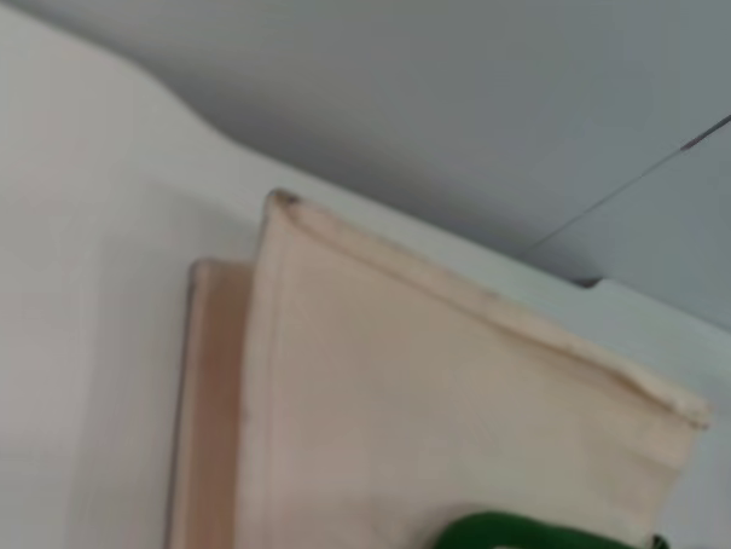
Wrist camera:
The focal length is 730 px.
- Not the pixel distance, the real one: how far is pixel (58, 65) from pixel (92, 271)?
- 10.0 cm
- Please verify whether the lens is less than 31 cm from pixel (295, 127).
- no
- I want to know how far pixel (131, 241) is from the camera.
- 28.9 cm
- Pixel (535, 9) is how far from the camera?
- 35.5 cm
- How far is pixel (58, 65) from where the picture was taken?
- 31.2 cm
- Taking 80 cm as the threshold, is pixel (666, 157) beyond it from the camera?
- no
